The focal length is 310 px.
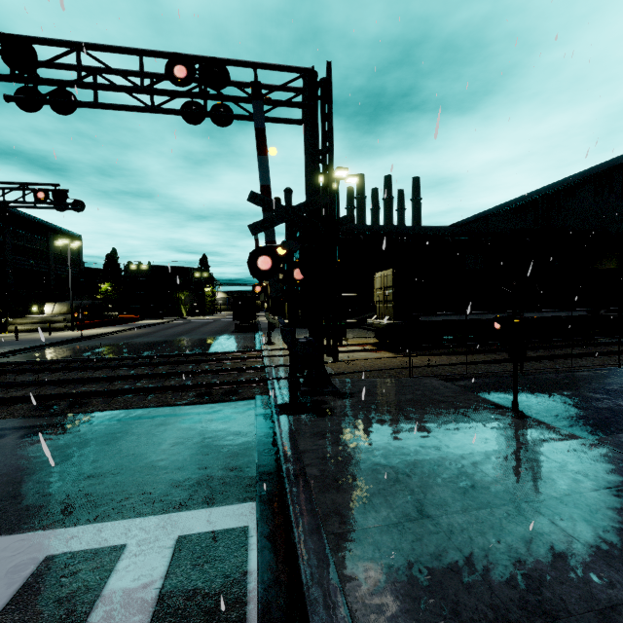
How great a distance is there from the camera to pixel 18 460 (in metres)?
5.74

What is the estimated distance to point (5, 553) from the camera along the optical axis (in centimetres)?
356

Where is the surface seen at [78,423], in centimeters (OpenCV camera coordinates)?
(-562, 271, 751)

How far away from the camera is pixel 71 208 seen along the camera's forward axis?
16.3 m

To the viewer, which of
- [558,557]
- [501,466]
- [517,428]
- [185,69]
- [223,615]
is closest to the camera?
[223,615]

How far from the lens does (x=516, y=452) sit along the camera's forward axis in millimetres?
5078

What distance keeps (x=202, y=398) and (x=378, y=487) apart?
637cm

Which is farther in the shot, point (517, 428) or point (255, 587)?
point (517, 428)

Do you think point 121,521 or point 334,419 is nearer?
point 121,521

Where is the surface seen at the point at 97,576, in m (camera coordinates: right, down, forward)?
(-2.21, 2.74, 3.22)

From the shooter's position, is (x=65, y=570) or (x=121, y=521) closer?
(x=65, y=570)

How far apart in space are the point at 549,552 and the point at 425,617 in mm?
1559

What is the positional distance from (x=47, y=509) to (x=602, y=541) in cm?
674

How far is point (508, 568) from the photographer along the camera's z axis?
9.48 ft

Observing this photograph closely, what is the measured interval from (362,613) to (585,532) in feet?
8.61

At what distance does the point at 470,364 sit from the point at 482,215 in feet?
143

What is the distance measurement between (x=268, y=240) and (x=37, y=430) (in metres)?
6.86

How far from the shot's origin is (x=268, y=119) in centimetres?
891

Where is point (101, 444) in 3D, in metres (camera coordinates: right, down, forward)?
(-4.28, 2.71, 6.35)

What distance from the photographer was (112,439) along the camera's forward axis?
21.6 ft

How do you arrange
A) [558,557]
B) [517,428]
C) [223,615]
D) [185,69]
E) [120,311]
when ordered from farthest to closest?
[120,311]
[185,69]
[517,428]
[558,557]
[223,615]

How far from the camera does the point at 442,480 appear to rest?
433 cm

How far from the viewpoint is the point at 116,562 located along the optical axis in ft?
11.2
